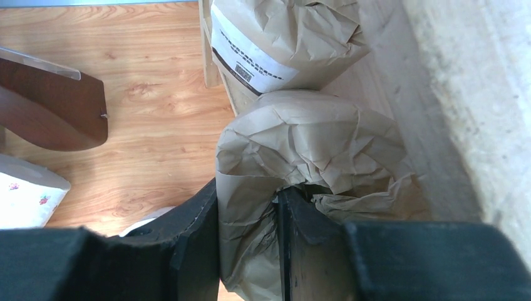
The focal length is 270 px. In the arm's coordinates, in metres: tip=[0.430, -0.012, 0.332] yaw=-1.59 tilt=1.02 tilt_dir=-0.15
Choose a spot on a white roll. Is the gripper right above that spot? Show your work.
White roll: at (34, 189)
Where the gripper would land: (252, 181)
Offset right in the picture ≈ -0.236 m
Offset up in the picture ≈ -0.008 m
Picture right, in the arm's axes = (cos(yaw), sin(yaw)) = (cos(-1.59), sin(-1.59)) = (-0.019, -1.000)
Picture up, in the arm's axes = (-sin(yaw), cos(yaw)) = (1.000, -0.019)
Move = offset right × picture right + offset up × picture up = -0.236 × (-0.019, -1.000) + (-0.008) × (1.000, -0.019) = (-0.004, 0.236) m
Target = tip + move = (0.430, -0.012) + (-0.004, 0.236) = (0.426, 0.224) m
Length of the move = √((-0.004)² + 0.236²) = 0.236 m
Lined up (within 0.02 m)? 0.236 ≥ 0.02, so no
